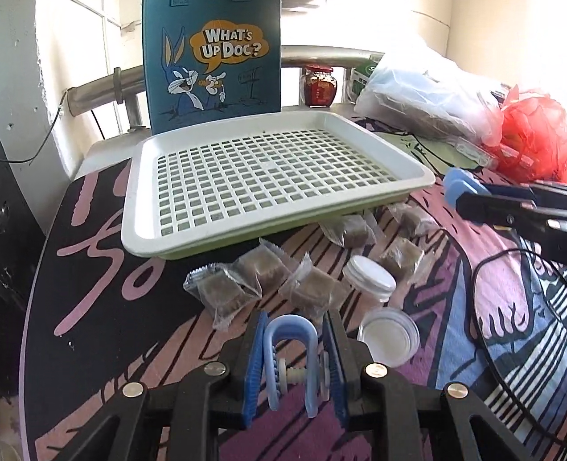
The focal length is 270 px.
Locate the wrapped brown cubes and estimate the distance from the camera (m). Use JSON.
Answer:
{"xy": [224, 293], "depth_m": 0.172}

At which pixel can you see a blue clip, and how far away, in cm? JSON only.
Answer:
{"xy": [291, 323], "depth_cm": 10.7}

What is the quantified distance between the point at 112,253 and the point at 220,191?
12.6 centimetres

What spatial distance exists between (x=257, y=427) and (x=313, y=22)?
1.924 metres

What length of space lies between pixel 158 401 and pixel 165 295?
0.135m

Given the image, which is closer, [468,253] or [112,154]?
[468,253]

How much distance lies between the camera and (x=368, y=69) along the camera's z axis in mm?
552

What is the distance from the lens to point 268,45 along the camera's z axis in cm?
42.8

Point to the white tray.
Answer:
[149, 233]

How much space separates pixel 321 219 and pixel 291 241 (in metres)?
0.033

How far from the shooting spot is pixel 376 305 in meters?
0.185

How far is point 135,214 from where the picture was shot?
206mm

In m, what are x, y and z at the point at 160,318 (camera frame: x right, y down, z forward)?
(-0.088, 0.061, 0.174)

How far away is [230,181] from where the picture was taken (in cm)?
29.4

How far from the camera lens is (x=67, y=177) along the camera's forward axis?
371 millimetres

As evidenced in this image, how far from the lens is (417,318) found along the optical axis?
0.174 metres

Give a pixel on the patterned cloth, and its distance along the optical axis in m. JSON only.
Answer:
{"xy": [291, 460], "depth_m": 0.106}

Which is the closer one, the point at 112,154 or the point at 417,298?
the point at 417,298

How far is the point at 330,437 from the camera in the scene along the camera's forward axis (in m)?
0.116

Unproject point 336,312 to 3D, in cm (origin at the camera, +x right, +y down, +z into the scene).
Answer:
(2.3, 3.5, 11.2)

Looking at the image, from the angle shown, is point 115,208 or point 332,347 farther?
point 115,208
